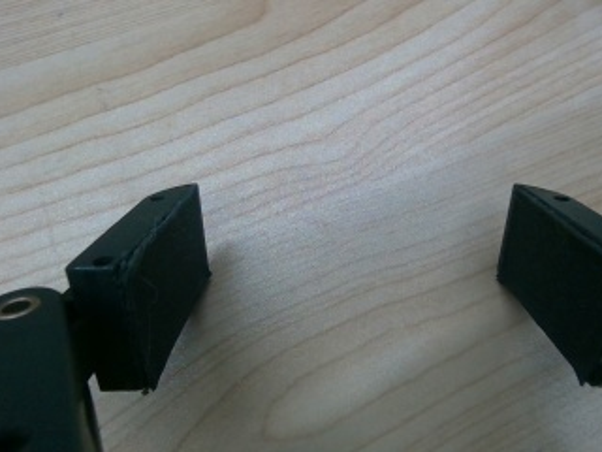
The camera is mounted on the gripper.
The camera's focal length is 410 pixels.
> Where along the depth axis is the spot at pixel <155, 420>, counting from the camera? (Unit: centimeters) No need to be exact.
Roughly 9 centimeters.
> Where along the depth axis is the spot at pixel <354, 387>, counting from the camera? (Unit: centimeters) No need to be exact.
Roughly 9 centimeters.
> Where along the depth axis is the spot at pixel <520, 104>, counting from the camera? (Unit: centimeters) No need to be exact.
Roughly 12 centimeters.
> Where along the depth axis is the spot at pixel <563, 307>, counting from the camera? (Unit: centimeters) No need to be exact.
Roughly 7 centimeters.
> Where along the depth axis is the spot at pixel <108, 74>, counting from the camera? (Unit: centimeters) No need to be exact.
Roughly 13 centimeters.
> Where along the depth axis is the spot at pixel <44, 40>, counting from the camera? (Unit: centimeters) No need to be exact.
Roughly 14 centimeters.
